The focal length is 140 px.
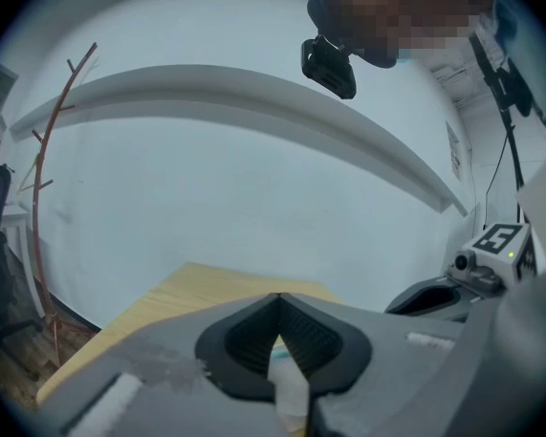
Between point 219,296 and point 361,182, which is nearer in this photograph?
point 219,296

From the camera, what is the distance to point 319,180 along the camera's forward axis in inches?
23.74

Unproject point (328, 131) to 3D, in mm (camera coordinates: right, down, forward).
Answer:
(260, -409, 592)

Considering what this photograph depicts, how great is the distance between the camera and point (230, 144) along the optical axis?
51.8cm

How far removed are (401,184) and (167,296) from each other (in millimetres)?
1222

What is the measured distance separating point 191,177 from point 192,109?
0.299m

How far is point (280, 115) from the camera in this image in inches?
21.39

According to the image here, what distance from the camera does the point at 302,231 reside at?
60.7cm

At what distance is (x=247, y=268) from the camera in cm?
57.2

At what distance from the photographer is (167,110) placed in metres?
0.448

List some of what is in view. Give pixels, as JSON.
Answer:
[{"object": "white cup", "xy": [290, 392]}, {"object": "thin coat stand", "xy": [41, 162]}]

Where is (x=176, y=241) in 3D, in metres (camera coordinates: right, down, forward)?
(-0.383, 0.091, 0.508)

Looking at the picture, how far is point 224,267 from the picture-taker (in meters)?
0.554

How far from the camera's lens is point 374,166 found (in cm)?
66.1

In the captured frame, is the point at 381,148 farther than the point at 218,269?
Yes

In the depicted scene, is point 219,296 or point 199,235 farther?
point 199,235

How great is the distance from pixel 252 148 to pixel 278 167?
0.129 metres

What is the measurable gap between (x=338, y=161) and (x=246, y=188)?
44.0cm
